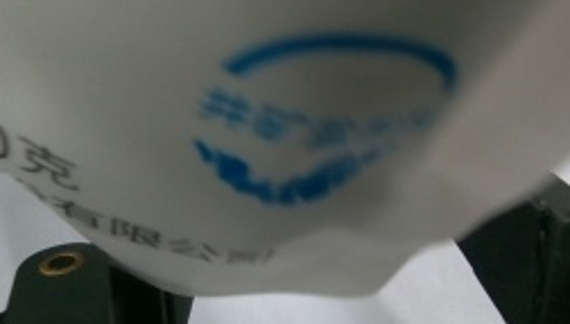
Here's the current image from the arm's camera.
point <546, 234> distance to camera: 7.2 centimeters
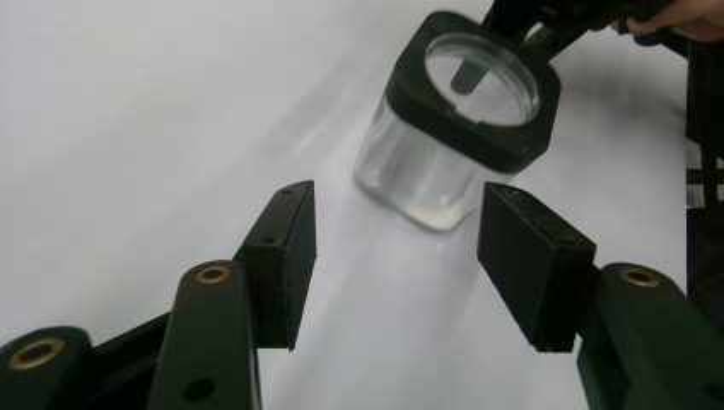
point <484, 168> distance to camera: 16.0 centimeters
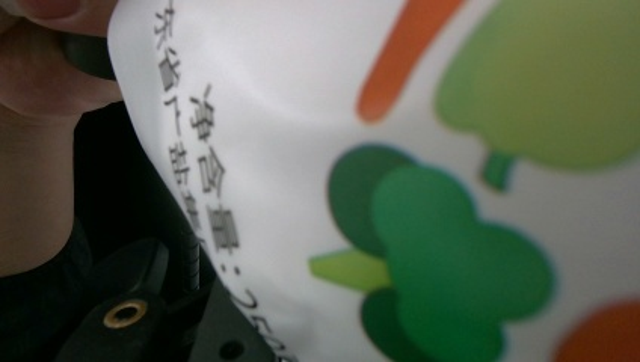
point <147, 287> distance to camera: 25.1 centimeters
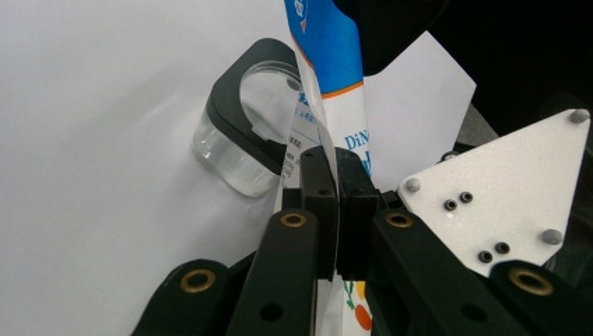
point <77, 170> distance to camera: 19.5 centimeters
